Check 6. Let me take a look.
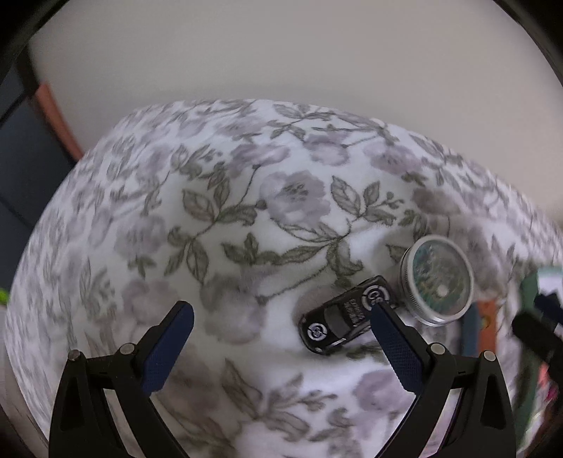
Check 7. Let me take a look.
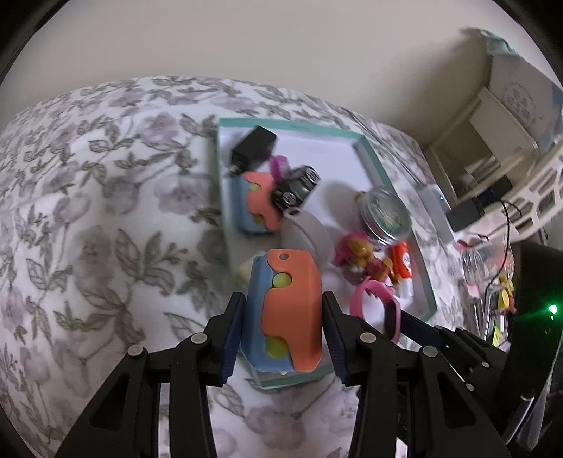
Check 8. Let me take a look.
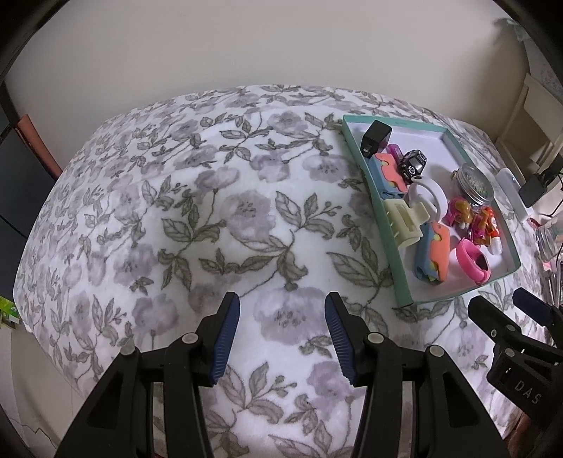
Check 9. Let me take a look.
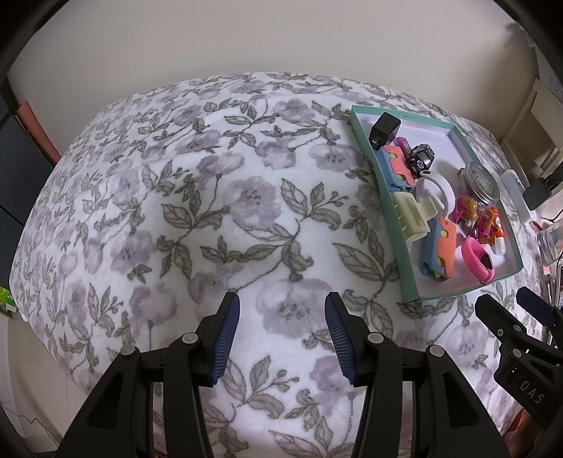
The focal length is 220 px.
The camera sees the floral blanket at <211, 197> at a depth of 24.8 centimeters.
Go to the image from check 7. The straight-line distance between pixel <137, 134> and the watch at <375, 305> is 37.8 centimeters.
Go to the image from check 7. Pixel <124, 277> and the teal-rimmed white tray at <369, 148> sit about 36.4 centimeters from each other.
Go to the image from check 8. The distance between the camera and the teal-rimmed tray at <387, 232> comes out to 20.7 centimeters.
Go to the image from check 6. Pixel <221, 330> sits 14.8 centimeters from the camera.
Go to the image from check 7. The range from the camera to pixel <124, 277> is 16.2 centimeters.
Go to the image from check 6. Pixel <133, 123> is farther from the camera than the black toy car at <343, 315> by 21.2 centimeters.
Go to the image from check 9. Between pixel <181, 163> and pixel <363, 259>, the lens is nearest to pixel <363, 259>.
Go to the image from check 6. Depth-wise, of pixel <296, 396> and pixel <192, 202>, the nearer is pixel <296, 396>.
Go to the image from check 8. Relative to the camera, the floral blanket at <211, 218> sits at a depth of 25.4 centimeters.
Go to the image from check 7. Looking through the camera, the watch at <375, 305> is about 22.1 centimeters away.
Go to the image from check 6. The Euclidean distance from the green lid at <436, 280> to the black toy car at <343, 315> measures 7.6 centimeters.
